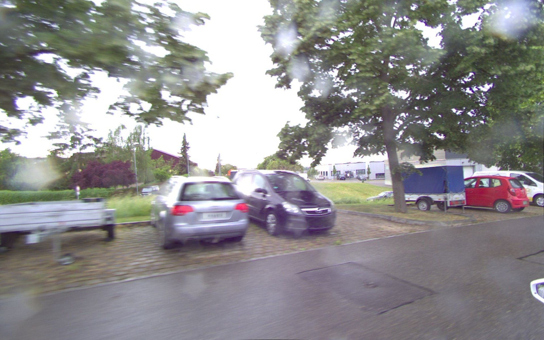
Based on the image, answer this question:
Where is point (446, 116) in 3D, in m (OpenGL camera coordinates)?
(6.57, 2.02, -10.61)

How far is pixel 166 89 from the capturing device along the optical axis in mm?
4450

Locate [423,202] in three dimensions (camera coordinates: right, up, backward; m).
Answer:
(6.22, -1.20, -11.63)

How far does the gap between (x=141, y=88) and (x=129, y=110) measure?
2.51 metres

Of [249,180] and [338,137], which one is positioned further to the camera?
[338,137]

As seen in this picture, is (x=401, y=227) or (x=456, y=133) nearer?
(x=401, y=227)

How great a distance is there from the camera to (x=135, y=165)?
150 feet

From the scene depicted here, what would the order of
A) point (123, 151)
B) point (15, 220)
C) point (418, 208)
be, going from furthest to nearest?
point (123, 151), point (418, 208), point (15, 220)

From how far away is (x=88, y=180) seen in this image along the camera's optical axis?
37.6 m

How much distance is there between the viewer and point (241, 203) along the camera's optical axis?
5.69 meters

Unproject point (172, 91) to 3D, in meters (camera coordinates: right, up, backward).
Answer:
(-1.68, 1.28, -4.63)

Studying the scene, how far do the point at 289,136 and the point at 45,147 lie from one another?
4535 cm

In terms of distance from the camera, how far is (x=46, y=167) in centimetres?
3863

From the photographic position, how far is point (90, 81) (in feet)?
14.3

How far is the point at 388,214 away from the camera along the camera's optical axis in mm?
9433

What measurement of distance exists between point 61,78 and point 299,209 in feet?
17.0

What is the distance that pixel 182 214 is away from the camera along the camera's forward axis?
508 cm

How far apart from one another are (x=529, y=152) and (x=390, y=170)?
36.1 feet

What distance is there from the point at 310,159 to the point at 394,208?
4330 millimetres

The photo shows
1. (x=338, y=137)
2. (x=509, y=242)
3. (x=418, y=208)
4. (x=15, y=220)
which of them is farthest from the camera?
(x=418, y=208)

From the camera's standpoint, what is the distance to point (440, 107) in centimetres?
921

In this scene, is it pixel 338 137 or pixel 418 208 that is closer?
pixel 338 137

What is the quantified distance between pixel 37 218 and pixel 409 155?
10.8 meters
